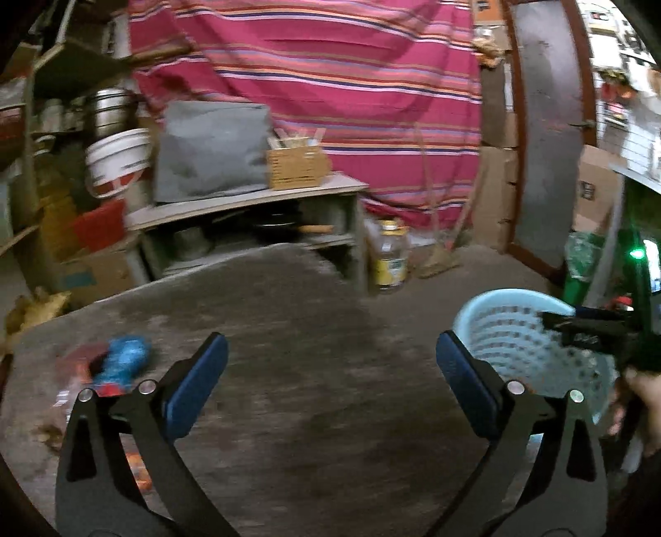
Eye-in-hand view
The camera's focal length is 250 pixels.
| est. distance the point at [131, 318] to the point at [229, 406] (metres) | 0.26 |
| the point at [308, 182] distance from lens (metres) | 0.77 |
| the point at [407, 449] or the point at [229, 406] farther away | point at [229, 406] |
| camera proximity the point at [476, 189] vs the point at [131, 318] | point at [131, 318] |
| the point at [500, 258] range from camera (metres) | 1.41 |
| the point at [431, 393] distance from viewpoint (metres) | 0.20 |
